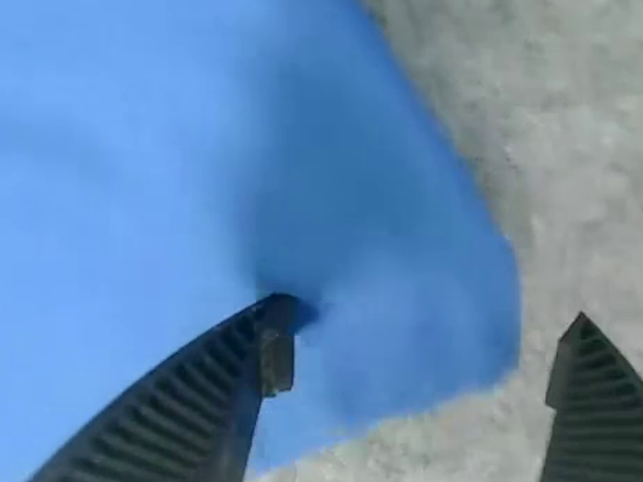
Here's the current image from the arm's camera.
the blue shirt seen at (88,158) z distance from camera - 0.14 m
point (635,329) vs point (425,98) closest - point (425,98)
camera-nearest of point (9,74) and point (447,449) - point (9,74)
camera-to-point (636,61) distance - 0.12 m
